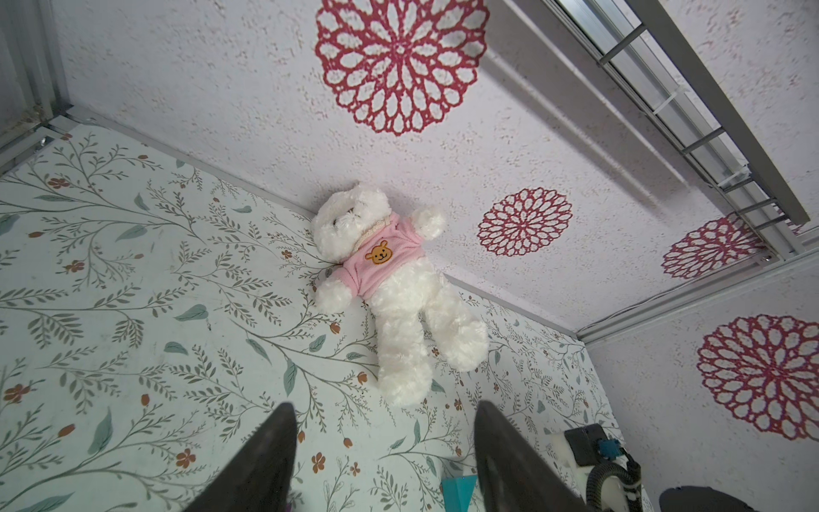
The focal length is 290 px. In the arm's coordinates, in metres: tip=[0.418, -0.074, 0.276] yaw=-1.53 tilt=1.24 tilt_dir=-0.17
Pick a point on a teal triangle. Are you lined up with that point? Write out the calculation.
Teal triangle: at (459, 487)
Spot straight below the gripper: (240, 482)
Gap right in the picture ≈ 0.251 m
Gap up in the picture ≈ 0.002 m
Picture right, in the arm's axes = (cos(yaw), sin(yaw)) = (cos(-1.53), sin(-1.53)) = (0.041, -0.999)
Picture up, in the arm's axes = (-sin(yaw), cos(yaw)) = (0.999, 0.041)
Move = gap right × picture right + gap up × picture up = 0.251 × (0.041, -0.999) + 0.002 × (0.999, 0.041) = (0.012, -0.251) m
New position = tip + move = (0.418, -0.074) + (0.012, -0.251) = (0.430, -0.325) m
Distance to move = √(0.012² + (-0.251)²) = 0.251 m
Lined up (within 0.02 m)? 0.251 ≥ 0.02, so no
